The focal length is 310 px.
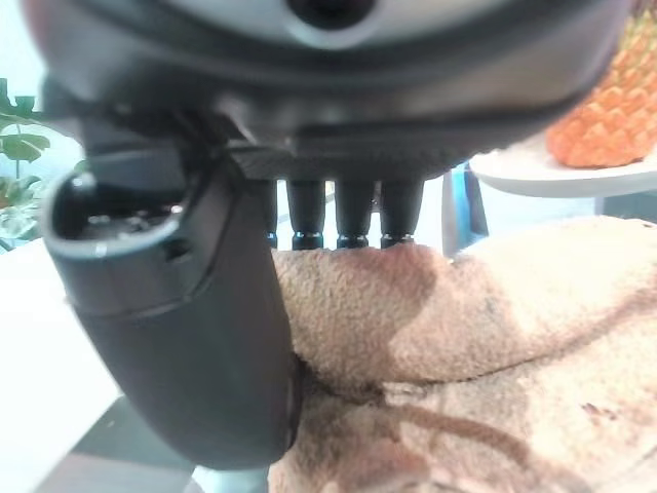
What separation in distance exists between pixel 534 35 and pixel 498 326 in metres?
0.062

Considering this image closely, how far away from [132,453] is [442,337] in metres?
0.145

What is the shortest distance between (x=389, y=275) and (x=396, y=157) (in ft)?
0.098

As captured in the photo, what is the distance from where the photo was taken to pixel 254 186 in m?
0.092

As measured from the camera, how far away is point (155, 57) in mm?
42

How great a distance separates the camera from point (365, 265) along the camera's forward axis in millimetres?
82

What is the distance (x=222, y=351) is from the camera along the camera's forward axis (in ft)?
0.203

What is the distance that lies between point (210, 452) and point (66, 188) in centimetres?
6.5

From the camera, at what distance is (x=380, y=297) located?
0.079 m

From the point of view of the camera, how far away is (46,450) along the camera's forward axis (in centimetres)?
13.9

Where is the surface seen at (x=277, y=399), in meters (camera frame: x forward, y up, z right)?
(0.078, -0.036, -0.013)

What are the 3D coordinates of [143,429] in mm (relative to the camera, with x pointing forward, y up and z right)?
(144, -81, -86)

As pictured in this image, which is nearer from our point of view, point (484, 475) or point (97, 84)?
point (97, 84)

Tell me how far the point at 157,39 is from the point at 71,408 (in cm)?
19.3

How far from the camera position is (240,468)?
82 millimetres

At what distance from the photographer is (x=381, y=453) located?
0.265 ft

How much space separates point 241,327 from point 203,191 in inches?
1.11

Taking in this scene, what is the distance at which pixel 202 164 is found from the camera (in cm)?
5.4

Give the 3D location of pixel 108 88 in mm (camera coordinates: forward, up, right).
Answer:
(46, 25, -33)

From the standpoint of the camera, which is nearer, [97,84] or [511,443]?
[97,84]

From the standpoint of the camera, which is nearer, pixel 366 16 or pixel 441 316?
pixel 366 16
